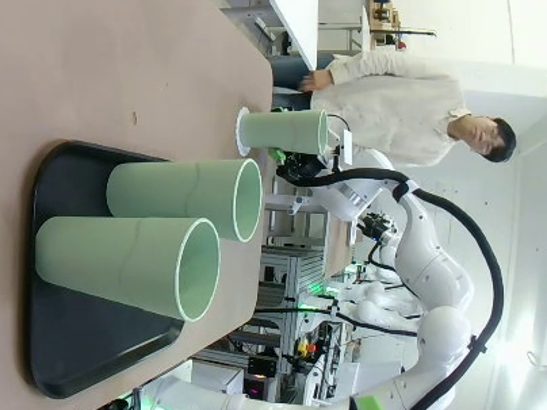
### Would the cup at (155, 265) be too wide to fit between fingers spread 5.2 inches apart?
nope

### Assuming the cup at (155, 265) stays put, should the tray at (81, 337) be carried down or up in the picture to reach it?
up

